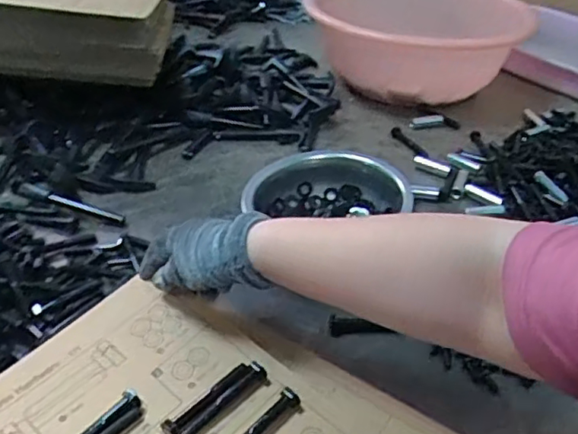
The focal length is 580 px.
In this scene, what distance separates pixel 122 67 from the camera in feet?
2.613

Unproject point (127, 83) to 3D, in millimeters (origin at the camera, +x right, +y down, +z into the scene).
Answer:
(-219, -181, 815)

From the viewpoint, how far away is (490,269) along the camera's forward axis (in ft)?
1.152

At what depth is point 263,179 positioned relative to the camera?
25.59 inches

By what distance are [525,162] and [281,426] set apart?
525 mm

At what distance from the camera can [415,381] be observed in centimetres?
50.5

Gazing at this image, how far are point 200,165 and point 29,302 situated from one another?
31.7 centimetres

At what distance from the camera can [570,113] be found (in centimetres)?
95.7

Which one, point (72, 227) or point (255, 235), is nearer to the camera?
point (255, 235)

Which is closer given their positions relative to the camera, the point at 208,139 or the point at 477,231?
the point at 477,231

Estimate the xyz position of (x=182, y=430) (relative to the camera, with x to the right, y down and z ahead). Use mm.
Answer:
(-75, 151, 417)

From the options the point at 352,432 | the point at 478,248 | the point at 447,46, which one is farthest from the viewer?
the point at 447,46

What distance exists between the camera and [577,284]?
296mm

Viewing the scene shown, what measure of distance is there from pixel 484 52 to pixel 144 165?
521 millimetres

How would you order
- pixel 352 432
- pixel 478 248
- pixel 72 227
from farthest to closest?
pixel 72 227, pixel 352 432, pixel 478 248

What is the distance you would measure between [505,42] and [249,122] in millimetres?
405

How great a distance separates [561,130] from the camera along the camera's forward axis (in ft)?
2.976

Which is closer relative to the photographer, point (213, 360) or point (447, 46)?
point (213, 360)

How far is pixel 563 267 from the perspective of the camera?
0.306 m

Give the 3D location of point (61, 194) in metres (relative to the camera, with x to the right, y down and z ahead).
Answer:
(-0.260, -0.026, 0.692)

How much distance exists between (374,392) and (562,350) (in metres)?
0.189

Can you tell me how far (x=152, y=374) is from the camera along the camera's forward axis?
18.26 inches

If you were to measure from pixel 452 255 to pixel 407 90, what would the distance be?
62.5 cm
